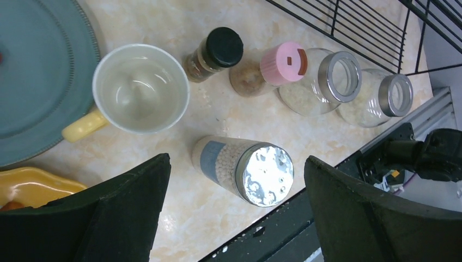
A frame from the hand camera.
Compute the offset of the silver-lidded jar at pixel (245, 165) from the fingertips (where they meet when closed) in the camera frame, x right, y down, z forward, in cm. (0.9, 1.0, 5.1)
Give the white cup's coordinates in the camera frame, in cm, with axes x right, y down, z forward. (-11.9, -5.0, 29.9)
